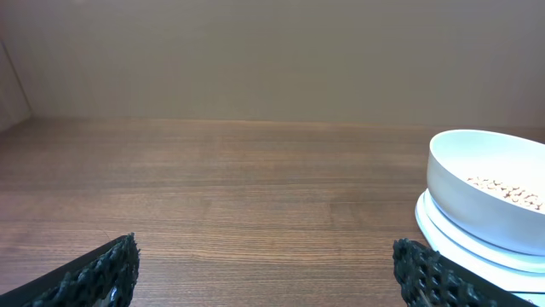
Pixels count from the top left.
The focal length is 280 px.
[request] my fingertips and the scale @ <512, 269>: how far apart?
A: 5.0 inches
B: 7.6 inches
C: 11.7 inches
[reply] C
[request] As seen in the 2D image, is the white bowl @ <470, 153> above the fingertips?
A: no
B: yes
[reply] B
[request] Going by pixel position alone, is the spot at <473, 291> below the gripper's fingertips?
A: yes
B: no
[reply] A
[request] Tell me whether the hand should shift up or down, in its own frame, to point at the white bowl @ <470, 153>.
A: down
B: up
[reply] A
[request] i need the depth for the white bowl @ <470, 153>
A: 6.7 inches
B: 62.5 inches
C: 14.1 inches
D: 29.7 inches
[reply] C
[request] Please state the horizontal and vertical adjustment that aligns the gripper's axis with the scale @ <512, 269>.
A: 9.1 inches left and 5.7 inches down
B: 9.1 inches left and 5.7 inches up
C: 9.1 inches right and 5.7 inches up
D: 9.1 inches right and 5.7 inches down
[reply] D
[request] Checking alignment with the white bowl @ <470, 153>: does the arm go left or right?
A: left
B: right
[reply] B
